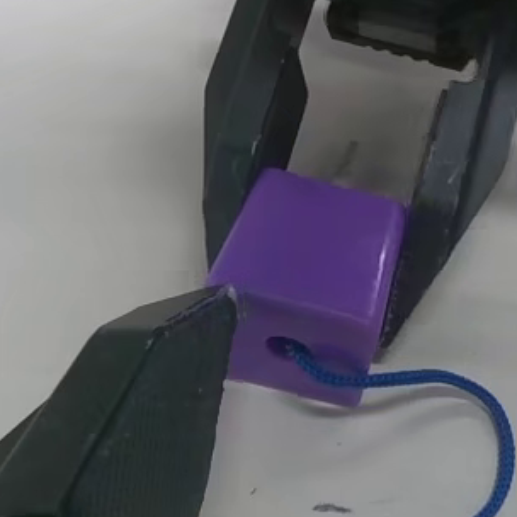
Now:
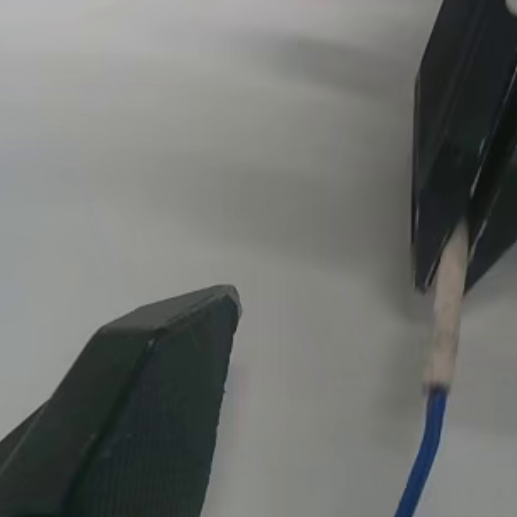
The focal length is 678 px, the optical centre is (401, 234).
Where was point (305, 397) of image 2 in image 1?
hidden
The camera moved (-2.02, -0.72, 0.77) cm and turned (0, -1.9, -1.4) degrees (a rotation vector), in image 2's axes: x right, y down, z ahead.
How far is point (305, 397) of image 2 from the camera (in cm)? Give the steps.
Same point in image 1: hidden, so can't triangulate
Depth ≈ 12.2 cm
